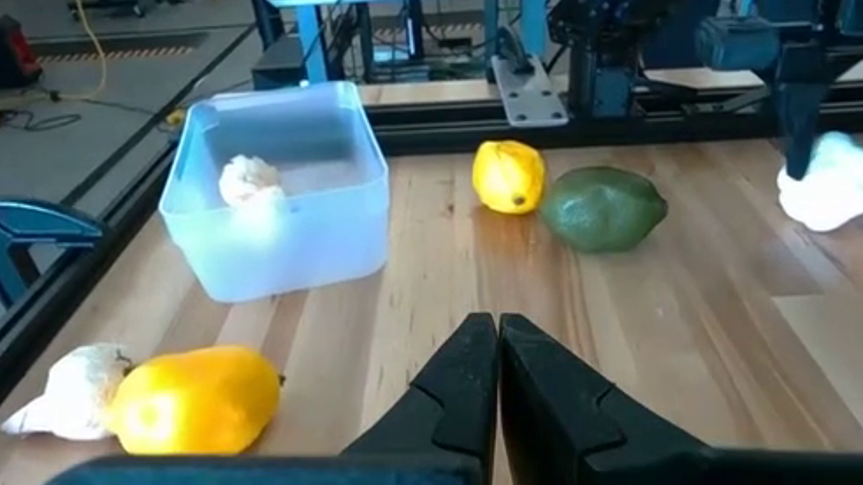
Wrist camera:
1. How far from the camera would you say the green fruit is in cm?
33.8
2. teleop here, will the green fruit fit between the pads at 10 cm open? Write 1 for yes and 0 for no.
1
